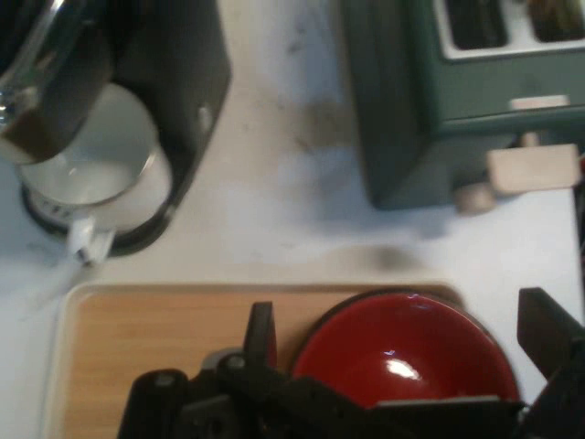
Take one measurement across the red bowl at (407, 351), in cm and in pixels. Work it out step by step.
Actual span: about 13.4 cm
Edges: (296, 352), (496, 342)
Apparent span = sqrt((496 - 296)^2 + (352 - 342)^2) = 200 px
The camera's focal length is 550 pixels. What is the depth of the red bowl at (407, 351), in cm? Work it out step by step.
Depth = focal length * actual span / apparent span = 550 * 13.4 / 200 = 36.9 cm
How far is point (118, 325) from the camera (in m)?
0.408
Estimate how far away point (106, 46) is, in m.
0.280
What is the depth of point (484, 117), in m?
0.302
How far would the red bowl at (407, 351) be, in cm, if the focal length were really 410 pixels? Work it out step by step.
Depth = focal length * actual span / apparent span = 410 * 13.4 / 200 = 27.5 cm
